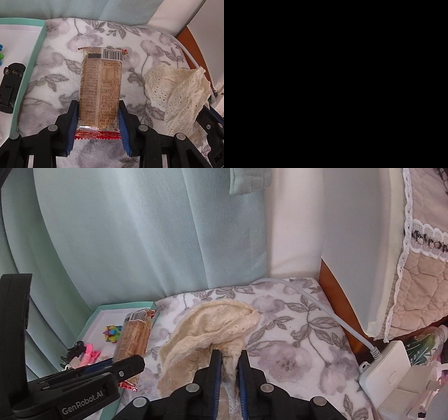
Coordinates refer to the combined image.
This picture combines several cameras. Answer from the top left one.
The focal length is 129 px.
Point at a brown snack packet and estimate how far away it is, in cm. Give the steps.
Location: (101, 86)
Edge pixels: (79, 92), (120, 93)
Size in the image = √((120 - 79)² + (93 - 92)²) = 41 px
True size ≈ 3.6 cm
Depth = focal length × true size / size in the image = 129 × 3.6 / 41 = 11.3 cm
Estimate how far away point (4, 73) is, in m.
0.152
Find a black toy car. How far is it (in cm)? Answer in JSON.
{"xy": [9, 87], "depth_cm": 14.5}
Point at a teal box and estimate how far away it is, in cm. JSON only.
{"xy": [29, 71], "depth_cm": 17.7}
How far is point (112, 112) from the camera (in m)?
0.108
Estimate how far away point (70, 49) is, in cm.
22.7
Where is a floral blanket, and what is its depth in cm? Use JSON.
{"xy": [59, 73], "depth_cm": 19.8}
